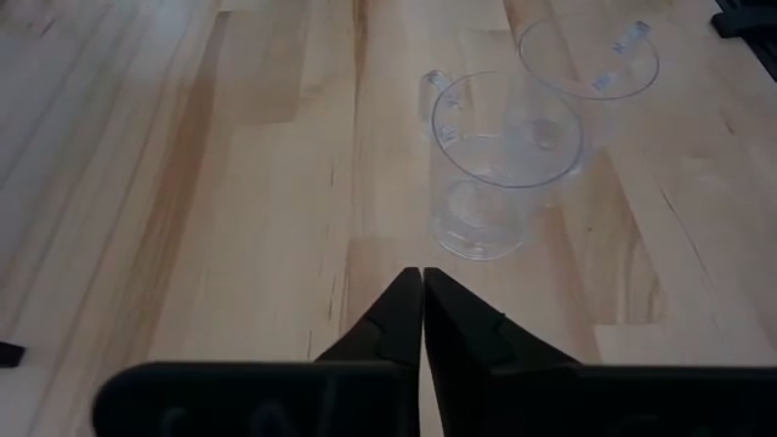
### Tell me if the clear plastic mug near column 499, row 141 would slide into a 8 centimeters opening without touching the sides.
No

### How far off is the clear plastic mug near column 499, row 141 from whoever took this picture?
29.2 centimeters

